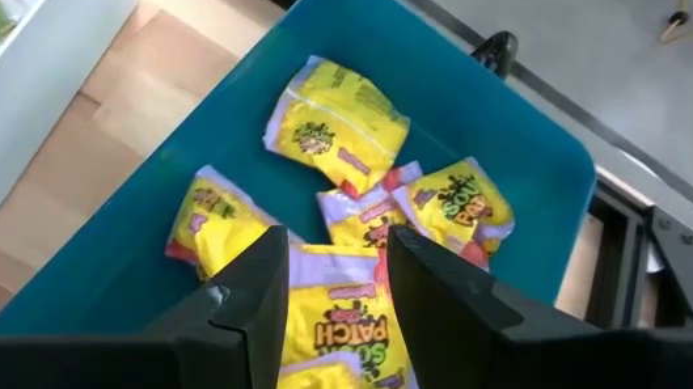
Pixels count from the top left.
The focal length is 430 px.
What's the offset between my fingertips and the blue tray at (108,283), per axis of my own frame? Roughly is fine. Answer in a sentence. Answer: Seen from the gripper's frame, the fingertips reach the blue tray at (108,283) by moving 0.11 m to the left, 0.07 m down and 0.08 m forward.
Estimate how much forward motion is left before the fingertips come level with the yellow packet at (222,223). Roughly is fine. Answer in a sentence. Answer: Moving straight along its axis, the tool tip reaches the level of the yellow packet at (222,223) after 0.08 m.
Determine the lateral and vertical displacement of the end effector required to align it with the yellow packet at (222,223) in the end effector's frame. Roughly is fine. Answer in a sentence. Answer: It's 0.05 m to the left and 0.04 m down in the gripper's frame.
